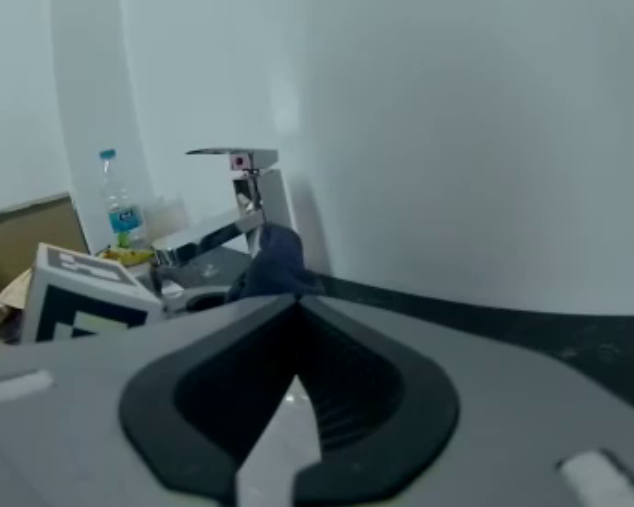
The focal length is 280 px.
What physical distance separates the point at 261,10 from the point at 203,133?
238 millimetres

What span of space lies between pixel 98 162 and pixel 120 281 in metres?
0.631

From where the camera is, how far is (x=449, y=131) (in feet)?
0.681

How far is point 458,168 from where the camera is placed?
0.717ft

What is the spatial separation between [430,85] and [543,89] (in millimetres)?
90

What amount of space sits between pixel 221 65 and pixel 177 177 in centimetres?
29.1

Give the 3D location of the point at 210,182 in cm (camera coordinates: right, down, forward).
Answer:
(-19.3, -12.0, 46.7)

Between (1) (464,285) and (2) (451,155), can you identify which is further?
(1) (464,285)

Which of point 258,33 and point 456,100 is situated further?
point 258,33

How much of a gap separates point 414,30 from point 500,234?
7.52 inches

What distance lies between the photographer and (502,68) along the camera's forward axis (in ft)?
0.516

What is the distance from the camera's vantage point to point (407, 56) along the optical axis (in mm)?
194

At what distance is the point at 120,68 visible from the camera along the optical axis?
50.8 cm

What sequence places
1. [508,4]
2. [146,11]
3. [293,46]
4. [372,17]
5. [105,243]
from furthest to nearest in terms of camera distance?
[105,243] → [146,11] → [293,46] → [372,17] → [508,4]

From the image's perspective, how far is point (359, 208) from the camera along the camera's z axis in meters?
0.304

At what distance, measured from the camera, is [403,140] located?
0.237 metres

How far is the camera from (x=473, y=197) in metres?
0.222

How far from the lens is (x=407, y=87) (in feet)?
0.685

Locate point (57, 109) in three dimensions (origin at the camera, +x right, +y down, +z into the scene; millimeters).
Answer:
(-620, -293, 437)

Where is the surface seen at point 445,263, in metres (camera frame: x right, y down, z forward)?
(0.125, 0.014, 0.268)

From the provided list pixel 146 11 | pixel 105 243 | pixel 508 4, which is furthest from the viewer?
pixel 105 243

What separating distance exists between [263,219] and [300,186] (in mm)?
81

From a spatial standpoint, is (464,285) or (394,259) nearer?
(464,285)
